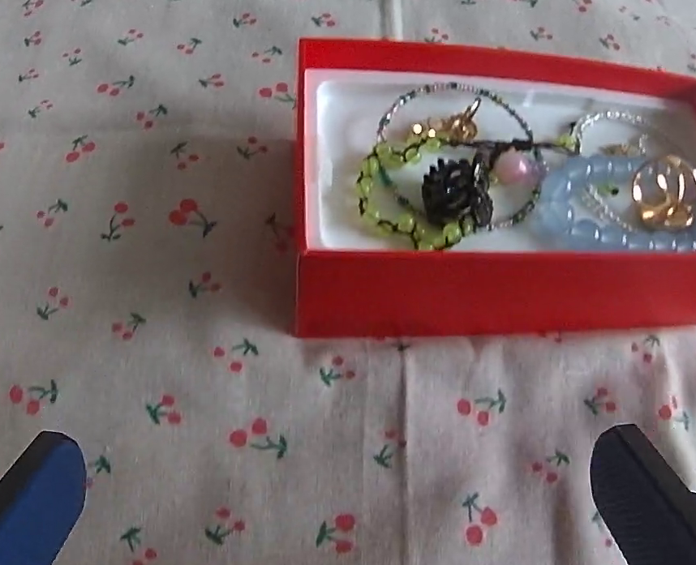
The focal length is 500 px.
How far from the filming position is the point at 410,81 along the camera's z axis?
0.218m

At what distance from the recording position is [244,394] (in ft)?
0.649

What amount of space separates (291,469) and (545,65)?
0.180 metres

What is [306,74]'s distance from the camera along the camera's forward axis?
0.213m

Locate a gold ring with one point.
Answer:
(666, 190)

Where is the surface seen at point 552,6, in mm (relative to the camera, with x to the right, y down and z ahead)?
(117, -156, 298)

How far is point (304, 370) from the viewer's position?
0.204 meters

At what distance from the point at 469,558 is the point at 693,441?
0.334ft

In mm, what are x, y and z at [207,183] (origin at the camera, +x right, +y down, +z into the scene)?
(-57, -40, 235)

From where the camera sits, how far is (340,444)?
19.5cm

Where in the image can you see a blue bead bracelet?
[625,233]

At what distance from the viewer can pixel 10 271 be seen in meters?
0.210

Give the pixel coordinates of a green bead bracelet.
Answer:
[383,190]

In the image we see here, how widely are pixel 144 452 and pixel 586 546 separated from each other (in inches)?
6.05

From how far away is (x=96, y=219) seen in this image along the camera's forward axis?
0.730 feet

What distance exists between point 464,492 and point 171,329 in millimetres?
116

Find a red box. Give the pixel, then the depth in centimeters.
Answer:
[504, 292], 18.6 centimeters

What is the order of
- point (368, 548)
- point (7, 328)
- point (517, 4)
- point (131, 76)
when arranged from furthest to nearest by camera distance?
point (517, 4)
point (131, 76)
point (7, 328)
point (368, 548)

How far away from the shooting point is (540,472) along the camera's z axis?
7.64 inches

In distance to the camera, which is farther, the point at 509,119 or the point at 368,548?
the point at 509,119

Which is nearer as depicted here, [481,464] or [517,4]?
[481,464]
